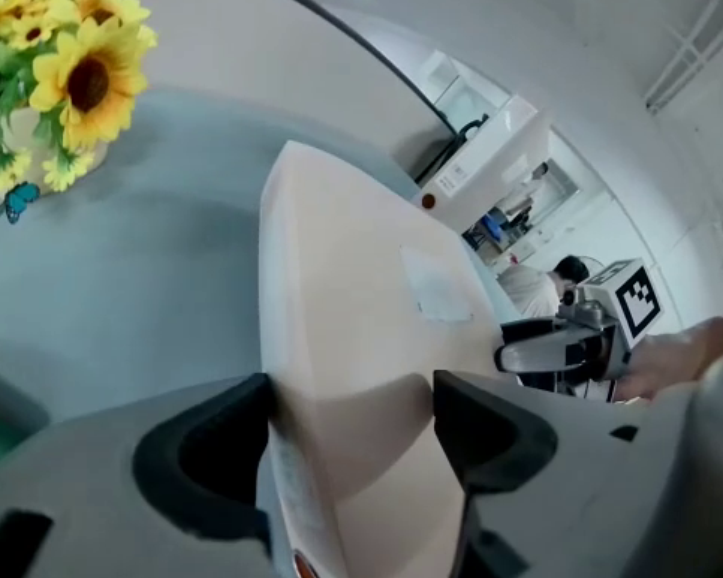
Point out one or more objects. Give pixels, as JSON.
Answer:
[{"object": "box", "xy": [364, 331]}]

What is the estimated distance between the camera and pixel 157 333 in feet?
0.377

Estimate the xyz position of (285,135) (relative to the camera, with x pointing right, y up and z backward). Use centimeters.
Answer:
(-15.2, 30.6, -37.3)

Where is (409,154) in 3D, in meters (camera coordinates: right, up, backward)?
(0.227, 0.609, -0.913)

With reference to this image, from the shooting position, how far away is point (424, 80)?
10.388 ft

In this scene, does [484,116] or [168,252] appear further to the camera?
[484,116]

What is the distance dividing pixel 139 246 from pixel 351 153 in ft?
1.781

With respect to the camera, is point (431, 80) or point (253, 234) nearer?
point (253, 234)

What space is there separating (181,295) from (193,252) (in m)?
0.043

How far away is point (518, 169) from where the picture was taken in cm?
35.8

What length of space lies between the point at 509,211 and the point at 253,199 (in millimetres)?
3748

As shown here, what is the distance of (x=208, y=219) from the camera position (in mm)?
182

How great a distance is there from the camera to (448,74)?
3426mm

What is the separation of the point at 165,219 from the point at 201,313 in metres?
0.098

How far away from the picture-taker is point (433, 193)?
354 millimetres

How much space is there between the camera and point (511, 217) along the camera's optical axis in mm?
3006

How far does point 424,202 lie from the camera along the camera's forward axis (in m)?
0.367

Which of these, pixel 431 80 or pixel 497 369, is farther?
pixel 431 80
